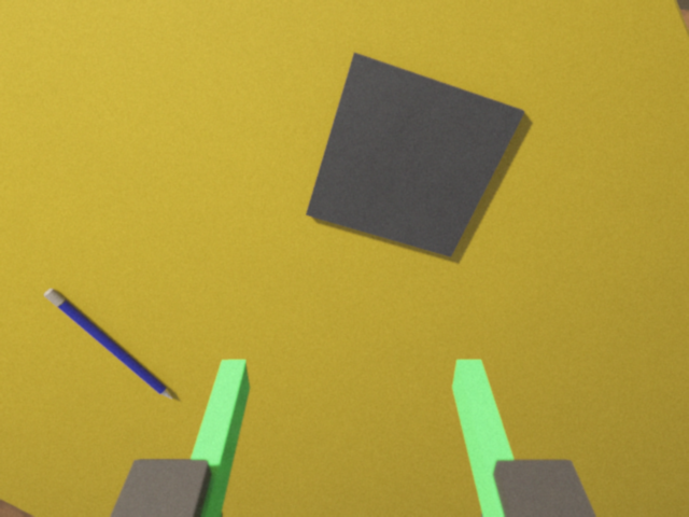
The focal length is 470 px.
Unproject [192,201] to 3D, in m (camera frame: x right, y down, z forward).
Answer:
(-0.100, -0.037, 0.311)

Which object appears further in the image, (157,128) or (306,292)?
(306,292)

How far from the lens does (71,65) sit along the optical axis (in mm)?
268

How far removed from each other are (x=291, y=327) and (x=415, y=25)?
226 millimetres

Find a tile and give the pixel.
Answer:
[409, 155]

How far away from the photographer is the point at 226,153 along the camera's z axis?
11.55 inches

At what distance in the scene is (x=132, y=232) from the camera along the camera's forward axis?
325 millimetres

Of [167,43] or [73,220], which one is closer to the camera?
[167,43]

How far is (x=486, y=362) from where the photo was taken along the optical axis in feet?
1.246

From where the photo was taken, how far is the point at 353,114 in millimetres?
274

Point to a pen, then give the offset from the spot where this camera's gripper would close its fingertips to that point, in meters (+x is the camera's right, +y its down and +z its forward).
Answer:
(106, 341), offset (-0.189, 0.030, 0.223)

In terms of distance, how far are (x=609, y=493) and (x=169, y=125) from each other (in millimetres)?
516

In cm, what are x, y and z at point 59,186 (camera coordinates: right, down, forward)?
(-18.6, -4.7, 30.8)

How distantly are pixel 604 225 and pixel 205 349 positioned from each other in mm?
307

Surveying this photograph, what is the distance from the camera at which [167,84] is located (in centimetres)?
27.2

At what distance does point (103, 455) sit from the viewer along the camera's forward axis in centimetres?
45.6

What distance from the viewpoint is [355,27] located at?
254 mm

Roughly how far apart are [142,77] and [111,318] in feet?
0.621

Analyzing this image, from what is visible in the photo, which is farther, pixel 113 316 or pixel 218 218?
pixel 113 316
